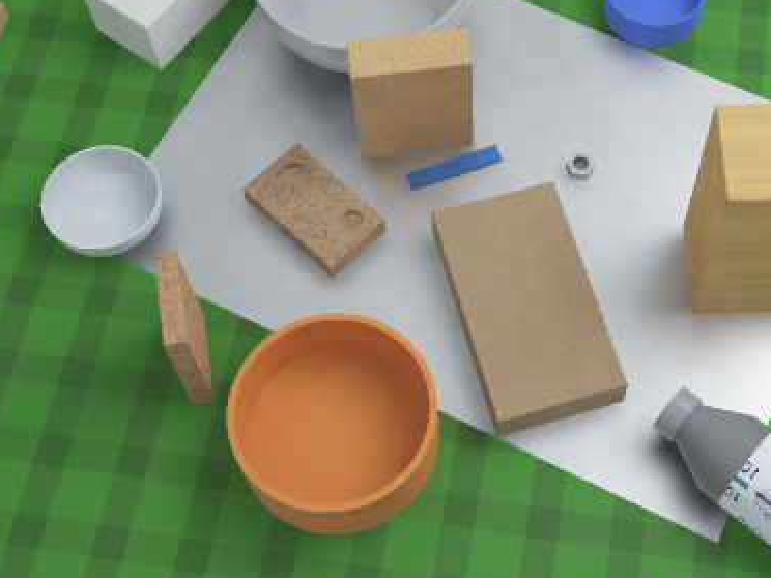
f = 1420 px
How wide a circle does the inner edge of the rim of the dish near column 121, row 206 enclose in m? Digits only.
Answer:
0.070
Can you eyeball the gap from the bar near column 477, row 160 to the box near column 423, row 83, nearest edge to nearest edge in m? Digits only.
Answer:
0.006
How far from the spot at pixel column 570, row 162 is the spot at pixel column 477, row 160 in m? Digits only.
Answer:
0.061
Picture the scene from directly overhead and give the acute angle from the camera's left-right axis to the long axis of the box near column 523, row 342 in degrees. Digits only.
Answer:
75
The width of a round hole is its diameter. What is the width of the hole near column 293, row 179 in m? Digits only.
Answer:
0.024
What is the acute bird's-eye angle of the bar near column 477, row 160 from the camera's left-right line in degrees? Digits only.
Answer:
19
